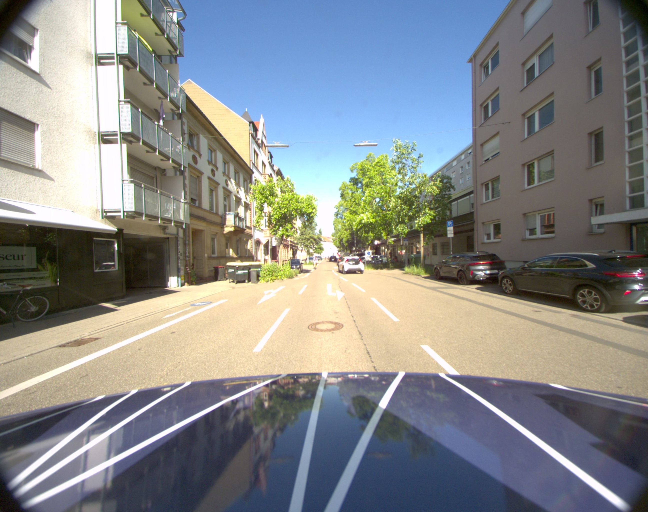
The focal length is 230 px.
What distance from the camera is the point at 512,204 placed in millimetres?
13369

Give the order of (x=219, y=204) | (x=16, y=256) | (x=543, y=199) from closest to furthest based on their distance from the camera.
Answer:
(x=16, y=256), (x=543, y=199), (x=219, y=204)

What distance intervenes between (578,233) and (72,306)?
63.8 feet

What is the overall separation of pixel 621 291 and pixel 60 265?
590 inches

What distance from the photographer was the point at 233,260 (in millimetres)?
19687

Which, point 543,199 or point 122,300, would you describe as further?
point 543,199

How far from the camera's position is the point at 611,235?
8.76m

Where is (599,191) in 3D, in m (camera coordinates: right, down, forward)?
(10.97, -2.68, 9.10)

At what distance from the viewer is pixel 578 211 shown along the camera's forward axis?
9.86m

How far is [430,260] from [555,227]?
18.4 metres

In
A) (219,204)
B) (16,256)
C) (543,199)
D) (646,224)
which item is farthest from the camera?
(219,204)

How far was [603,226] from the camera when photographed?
318 inches

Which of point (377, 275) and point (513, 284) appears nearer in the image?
point (513, 284)

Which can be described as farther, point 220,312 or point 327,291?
point 327,291

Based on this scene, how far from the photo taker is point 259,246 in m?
28.3

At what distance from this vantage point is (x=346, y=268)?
60.8ft

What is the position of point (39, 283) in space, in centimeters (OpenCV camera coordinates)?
(-903, 79, 719)

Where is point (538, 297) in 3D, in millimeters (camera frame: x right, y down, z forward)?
(6831, 1232, 7291)

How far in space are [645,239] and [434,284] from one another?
7.49 m

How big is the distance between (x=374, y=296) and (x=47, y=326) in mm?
9984

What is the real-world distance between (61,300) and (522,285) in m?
14.7

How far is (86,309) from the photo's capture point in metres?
7.71

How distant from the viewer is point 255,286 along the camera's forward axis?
14373 millimetres
